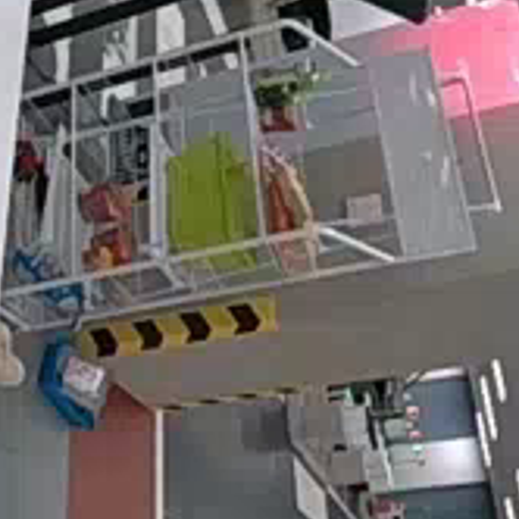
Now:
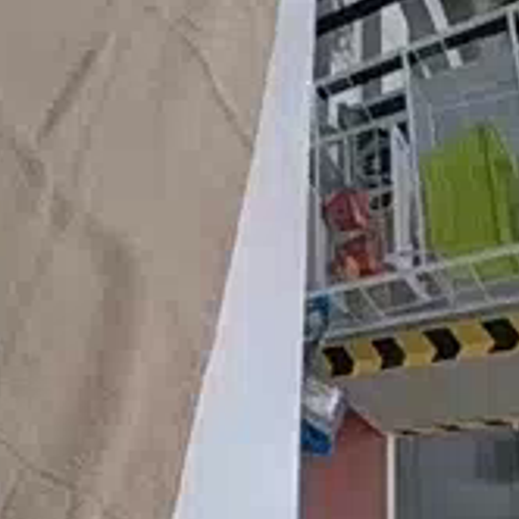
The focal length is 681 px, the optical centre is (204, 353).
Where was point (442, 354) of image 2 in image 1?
[194, 336]
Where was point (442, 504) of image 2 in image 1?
[210, 472]
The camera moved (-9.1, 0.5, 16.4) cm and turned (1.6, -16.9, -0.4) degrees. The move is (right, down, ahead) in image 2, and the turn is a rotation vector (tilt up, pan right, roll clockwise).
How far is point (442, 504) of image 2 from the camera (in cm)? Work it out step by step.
In image 1: (210, 472)
Lens distortion: small
Corrected for the turn = (210, 472) rotated by (-1.6, 16.9, 0.4) degrees = (417, 499)
Shift in x = 417 − 442 = -25 px
Pixels from centre = 417 − 204 = 213 px
Depth = (focal length × move right − pixels from centre × move ahead) ÷ shift = (681 × (-9.1) − 213 × 16.4) ÷ (-25) = (-6197.1 − 3493.2) ÷ (-25) = -9690.3 ÷ (-25) = 387.6 cm
